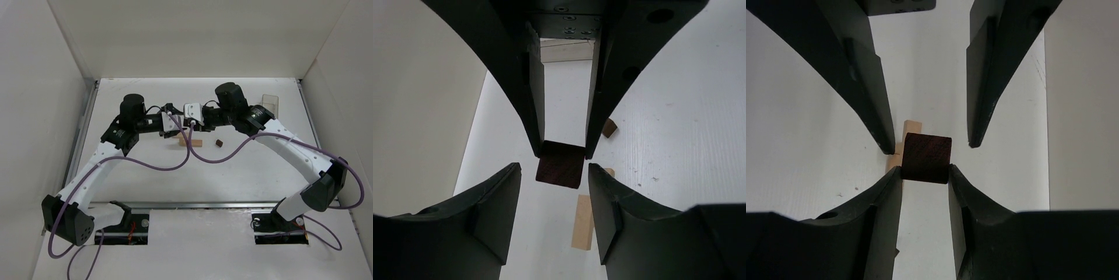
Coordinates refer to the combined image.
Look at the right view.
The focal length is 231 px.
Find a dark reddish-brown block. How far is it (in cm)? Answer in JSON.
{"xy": [926, 157], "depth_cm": 14.6}
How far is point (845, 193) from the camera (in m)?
0.37
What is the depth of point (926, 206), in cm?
43.8
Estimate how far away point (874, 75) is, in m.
0.11
